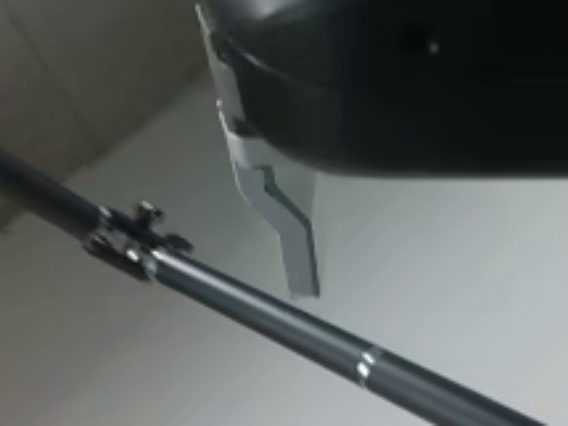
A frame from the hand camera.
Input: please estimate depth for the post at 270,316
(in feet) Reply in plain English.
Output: That's 2.0 ft.
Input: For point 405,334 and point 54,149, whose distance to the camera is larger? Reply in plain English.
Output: Point 54,149 lies farther out.
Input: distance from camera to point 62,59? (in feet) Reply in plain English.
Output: It's 7.8 ft away.
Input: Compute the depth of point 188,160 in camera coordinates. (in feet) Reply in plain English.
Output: 7.5 ft from the camera.
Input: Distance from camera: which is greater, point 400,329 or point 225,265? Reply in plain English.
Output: Point 225,265 is farther.
